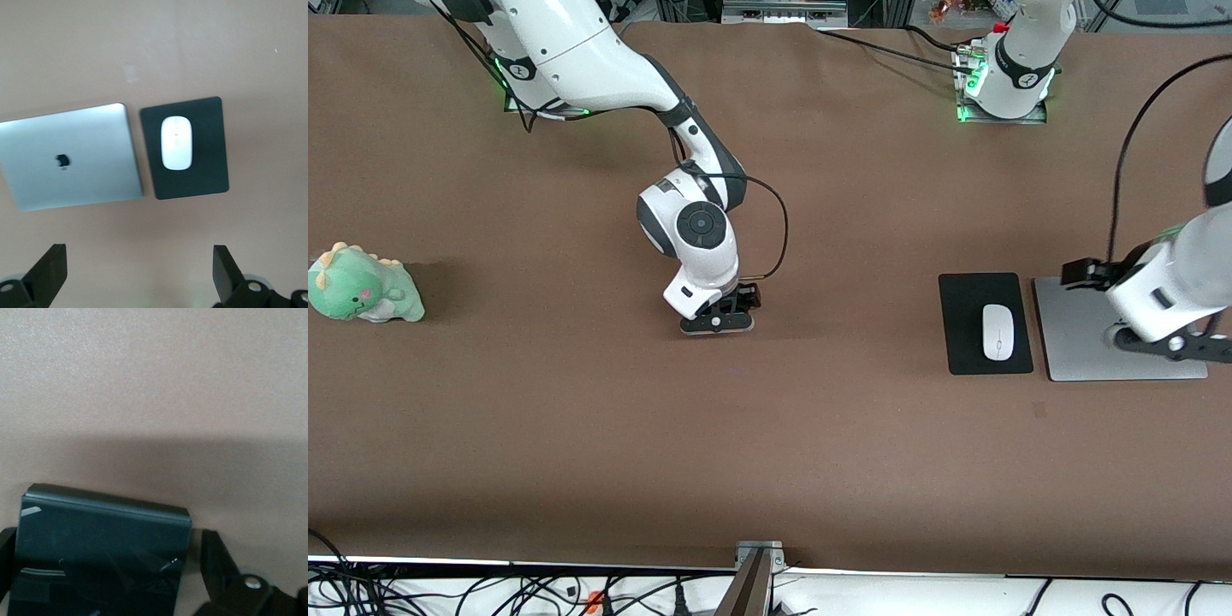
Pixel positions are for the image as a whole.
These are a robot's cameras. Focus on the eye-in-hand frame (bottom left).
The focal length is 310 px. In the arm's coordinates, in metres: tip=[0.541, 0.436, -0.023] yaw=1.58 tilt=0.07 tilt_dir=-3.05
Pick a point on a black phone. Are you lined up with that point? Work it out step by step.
Black phone: pixel (101, 551)
Going straight down, the gripper lands at: (113, 538)
Offset right in the image ≈ -0.003 m
Offset up in the image ≈ 0.009 m, ignoring height (the point only appears below the landing spot because of the viewpoint)
Image right, in the arm's axes = (cos(yaw), sin(yaw)) = (cos(1.58), sin(1.58)) = (-0.009, 1.000)
Image up, in the arm's axes = (-sin(yaw), cos(yaw)) = (-1.000, -0.009)
Move = offset right × image right + offset up × image up = -0.003 × (-0.009, 1.000) + 0.009 × (-1.000, -0.009) = (-0.009, -0.003) m
Target = tip + move = (0.541, 0.436) + (-0.009, -0.003) = (0.532, 0.433) m
Distance to move = √((-0.009)² + (-0.003)²) = 0.009 m
Lined up (within 0.02 m)? 0.009 < 0.02, so yes
